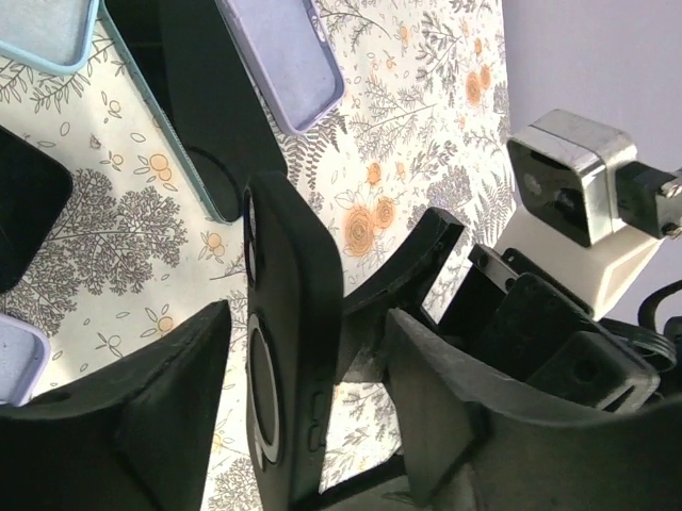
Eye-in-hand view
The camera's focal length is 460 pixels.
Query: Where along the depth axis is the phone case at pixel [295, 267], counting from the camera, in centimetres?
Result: 11.9 cm.
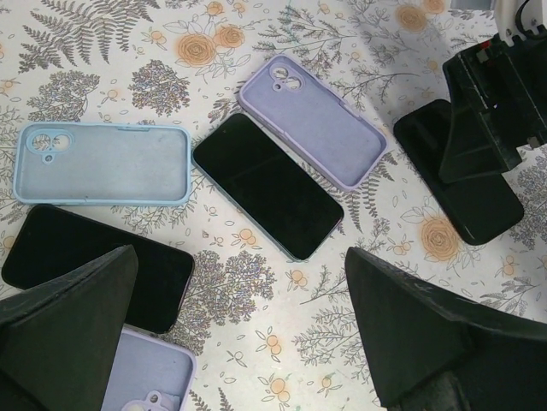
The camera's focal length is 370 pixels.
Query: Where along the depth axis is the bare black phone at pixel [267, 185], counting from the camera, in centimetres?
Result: 34.8 cm.
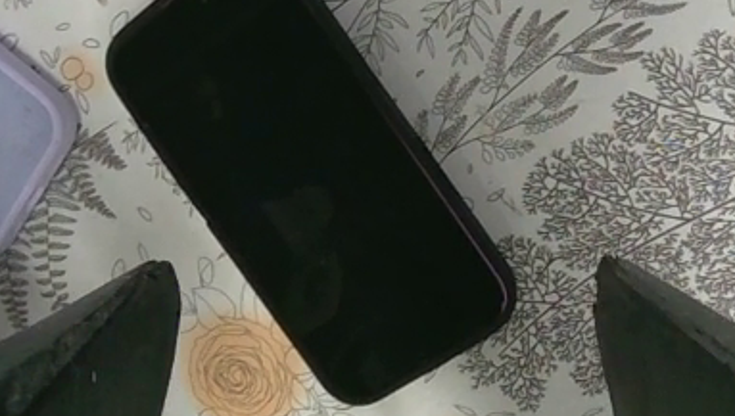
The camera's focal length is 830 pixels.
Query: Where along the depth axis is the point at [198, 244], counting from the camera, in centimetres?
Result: 29.7 cm.
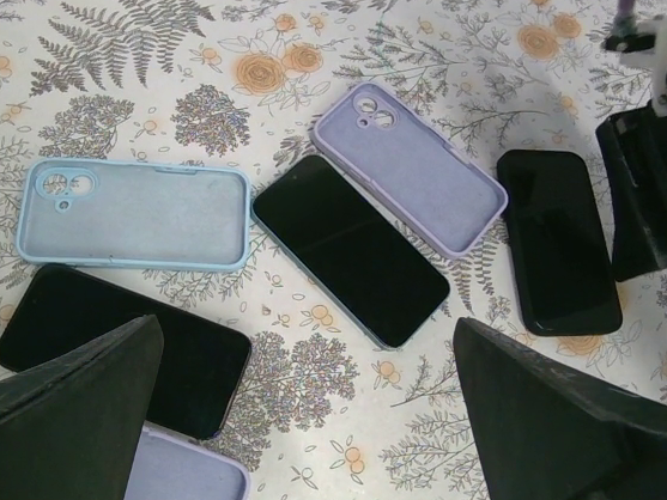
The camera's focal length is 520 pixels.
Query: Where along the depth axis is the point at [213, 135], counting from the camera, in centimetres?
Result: 38.8 cm.
